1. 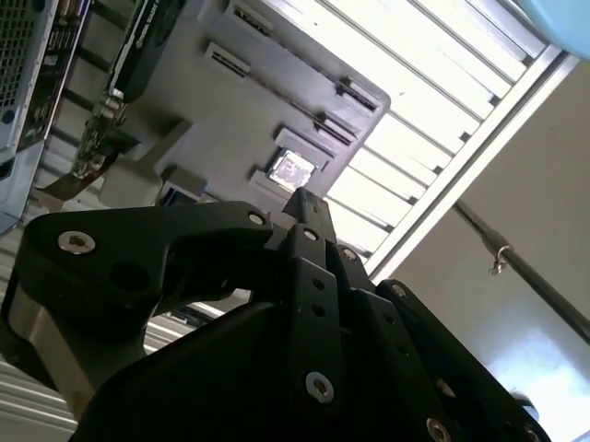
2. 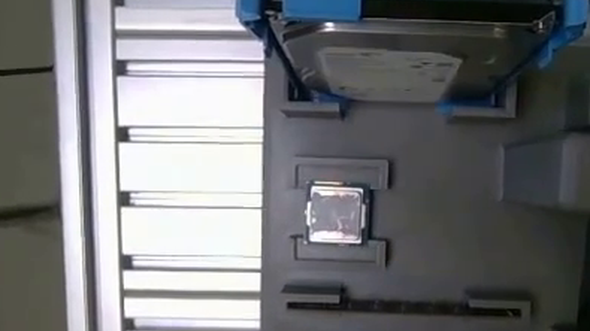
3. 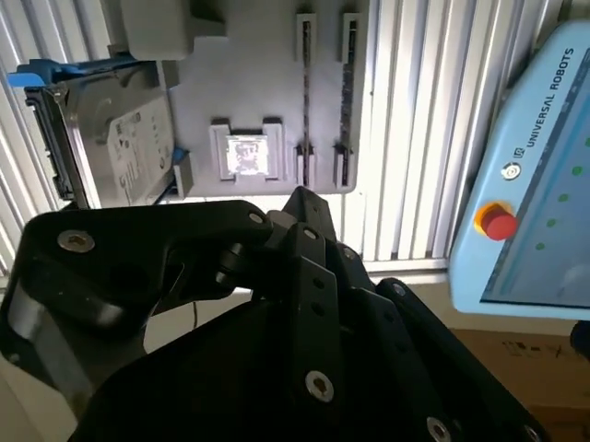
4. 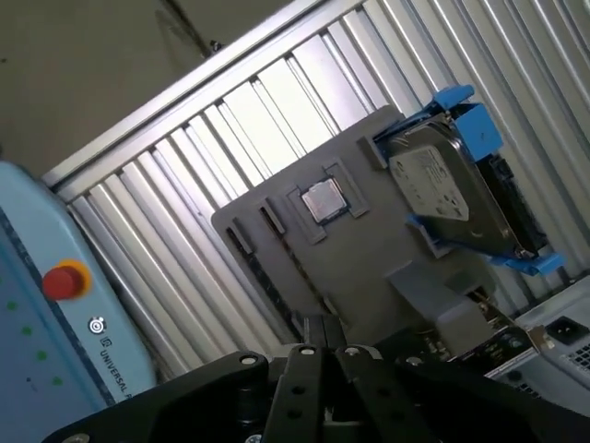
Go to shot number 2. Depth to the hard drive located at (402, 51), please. 22.8 centimetres
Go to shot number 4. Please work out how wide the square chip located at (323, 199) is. 3.4 centimetres
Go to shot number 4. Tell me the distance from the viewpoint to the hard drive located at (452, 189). 23.9 centimetres
